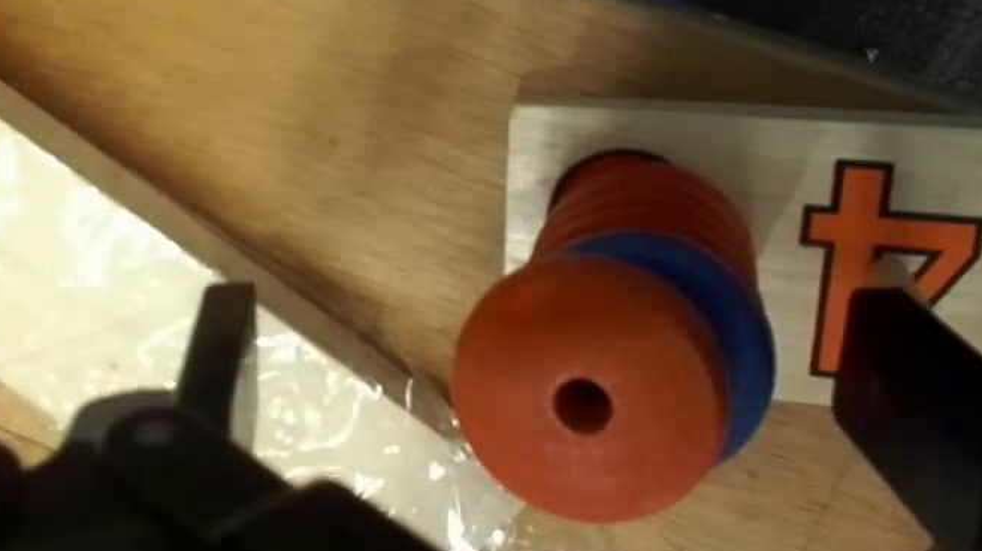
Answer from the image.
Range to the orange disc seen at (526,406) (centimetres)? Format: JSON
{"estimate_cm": 14.6}
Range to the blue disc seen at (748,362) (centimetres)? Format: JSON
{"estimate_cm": 15.2}
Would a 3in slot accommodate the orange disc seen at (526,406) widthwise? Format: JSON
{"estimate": true}
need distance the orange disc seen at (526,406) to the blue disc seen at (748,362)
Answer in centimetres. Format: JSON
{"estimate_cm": 3.3}
